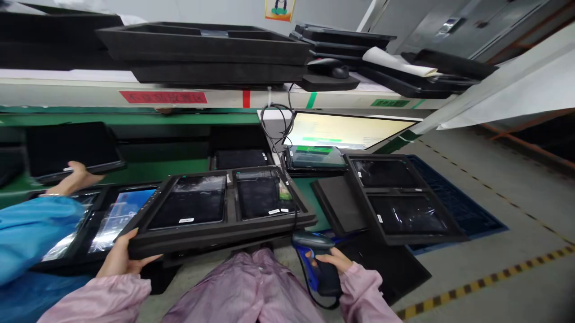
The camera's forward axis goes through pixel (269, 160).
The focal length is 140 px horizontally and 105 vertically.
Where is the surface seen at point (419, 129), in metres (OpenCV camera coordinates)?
(0.565, -0.154, 0.536)

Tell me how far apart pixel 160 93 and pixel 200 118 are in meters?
0.75

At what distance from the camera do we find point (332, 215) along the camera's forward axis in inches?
21.67

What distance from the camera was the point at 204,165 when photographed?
659 mm

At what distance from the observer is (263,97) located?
1.044ft

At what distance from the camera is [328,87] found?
0.34 meters

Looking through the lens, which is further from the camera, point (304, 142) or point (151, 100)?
point (304, 142)

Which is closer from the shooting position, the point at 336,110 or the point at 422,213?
the point at 336,110

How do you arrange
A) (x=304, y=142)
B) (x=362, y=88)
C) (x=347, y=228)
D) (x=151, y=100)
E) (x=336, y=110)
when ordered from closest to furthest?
(x=151, y=100) → (x=362, y=88) → (x=336, y=110) → (x=347, y=228) → (x=304, y=142)

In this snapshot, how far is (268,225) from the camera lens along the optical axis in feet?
1.15

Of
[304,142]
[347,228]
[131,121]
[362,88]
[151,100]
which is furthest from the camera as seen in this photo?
[131,121]

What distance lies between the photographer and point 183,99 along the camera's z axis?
0.960 ft

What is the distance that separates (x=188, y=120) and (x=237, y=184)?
2.402 ft

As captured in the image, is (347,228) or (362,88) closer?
(362,88)

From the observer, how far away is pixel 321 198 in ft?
1.99

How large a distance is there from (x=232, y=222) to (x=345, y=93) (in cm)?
49.9

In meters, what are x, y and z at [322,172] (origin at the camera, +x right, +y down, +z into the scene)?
(0.227, 0.071, 0.618)

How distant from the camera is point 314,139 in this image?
2.092 feet

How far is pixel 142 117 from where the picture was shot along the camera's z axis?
0.90 meters

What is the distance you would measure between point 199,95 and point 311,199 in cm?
62.0

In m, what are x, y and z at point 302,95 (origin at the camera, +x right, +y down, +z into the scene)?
(0.076, -0.200, 0.330)

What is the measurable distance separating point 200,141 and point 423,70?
2.806 feet

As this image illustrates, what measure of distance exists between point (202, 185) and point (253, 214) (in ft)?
3.83
